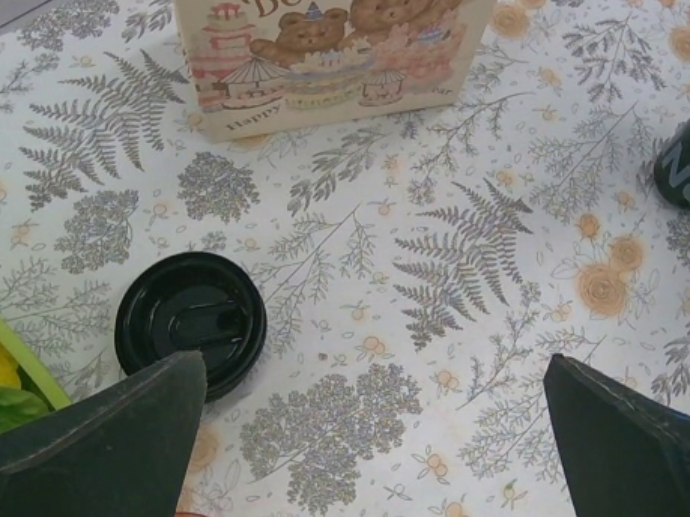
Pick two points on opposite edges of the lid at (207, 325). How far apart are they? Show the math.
Physical size ≈ 9.2 cm
Edges: (124, 297), (262, 345)
Size in the image = √((262 - 124)² + (345 - 297)²) = 146 px
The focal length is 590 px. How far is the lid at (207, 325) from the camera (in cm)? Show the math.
Distance from the camera = focal length · physical size / size in the image = 590 · 9.2 / 146 = 37.2 cm
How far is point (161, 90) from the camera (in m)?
0.47
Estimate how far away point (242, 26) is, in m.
0.34
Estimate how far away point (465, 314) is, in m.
0.46
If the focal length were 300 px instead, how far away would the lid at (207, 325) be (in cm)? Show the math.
Distance from the camera = focal length · physical size / size in the image = 300 · 9.2 / 146 = 18.9 cm
